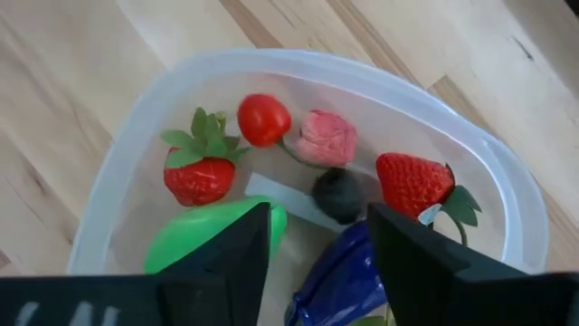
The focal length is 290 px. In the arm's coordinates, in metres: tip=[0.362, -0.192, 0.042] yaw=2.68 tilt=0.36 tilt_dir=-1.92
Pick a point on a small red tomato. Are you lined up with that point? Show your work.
Small red tomato: pixel (263, 118)
Going straight down, the gripper lands at: (319, 202)
Gap right in the picture ~ -0.026 m
Gap up in the picture ~ 0.039 m
Picture right, in the arm's axes = (cos(yaw), sin(yaw)) = (cos(2.68), sin(2.68)) = (-0.895, 0.445)
Picture up, in the arm's axes = (-sin(yaw), cos(yaw)) = (-0.445, -0.895)
Move = gap right * picture right + gap up * picture up = -0.026 * (-0.895, 0.445) + 0.039 * (-0.445, -0.895) = (0.006, -0.046) m
Goal = tip + move = (0.362, -0.192) + (0.006, -0.046) = (0.368, -0.238) m
Distance to move = sqrt(0.006**2 + (-0.046)**2) = 0.046 m
Lined up (within 0.02 m)? 0.046 >= 0.02, so no
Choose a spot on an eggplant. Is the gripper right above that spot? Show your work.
Eggplant: pixel (336, 271)
Going straight down, the gripper lands at: (319, 202)
Gap right in the picture ~ 0.007 m
Gap up in the picture ~ -0.028 m
Picture right, in the arm's axes = (cos(yaw), sin(yaw)) = (cos(2.68), sin(2.68)) = (-0.895, 0.445)
Picture up, in the arm's axes = (-sin(yaw), cos(yaw)) = (-0.445, -0.895)
Move = gap right * picture right + gap up * picture up = 0.007 * (-0.895, 0.445) + (-0.028) * (-0.445, -0.895) = (0.006, 0.028) m
Goal = tip + move = (0.362, -0.192) + (0.006, 0.028) = (0.368, -0.164) m
Distance to move = sqrt(0.006**2 + 0.028**2) = 0.029 m
Lined up (within 0.02 m)? 0.029 >= 0.02, so no
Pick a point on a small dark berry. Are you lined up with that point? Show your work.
Small dark berry: pixel (337, 196)
Going straight down, the gripper lands at: (319, 202)
Gap right in the picture ~ 0.009 m
Gap up in the picture ~ 0.003 m
Picture right, in the arm's axes = (cos(yaw), sin(yaw)) = (cos(2.68), sin(2.68)) = (-0.895, 0.445)
Picture up, in the arm's axes = (-sin(yaw), cos(yaw)) = (-0.445, -0.895)
Move = gap right * picture right + gap up * picture up = 0.009 * (-0.895, 0.445) + 0.003 * (-0.445, -0.895) = (-0.009, 0.001) m
Goal = tip + move = (0.362, -0.192) + (-0.009, 0.001) = (0.353, -0.191) m
Distance to move = sqrt((-0.009)**2 + 0.001**2) = 0.009 m
Lined up (within 0.02 m)? 0.009 < 0.02, so yes
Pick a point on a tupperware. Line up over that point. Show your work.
Tupperware: pixel (489, 172)
Going straight down, the gripper lands at: (319, 202)
Gap right in the picture ~ 0.086 m
Gap up in the picture ~ 0.015 m
Picture right, in the arm's axes = (cos(yaw), sin(yaw)) = (cos(2.68), sin(2.68)) = (-0.895, 0.445)
Picture up, in the arm's axes = (-sin(yaw), cos(yaw)) = (-0.445, -0.895)
Move = gap right * picture right + gap up * picture up = 0.086 * (-0.895, 0.445) + 0.015 * (-0.445, -0.895) = (-0.084, 0.025) m
Goal = tip + move = (0.362, -0.192) + (-0.084, 0.025) = (0.278, -0.167) m
Distance to move = sqrt((-0.084)**2 + 0.025**2) = 0.088 m
Lined up before the move (within 0.02 m)? 0.088 >= 0.02, so no
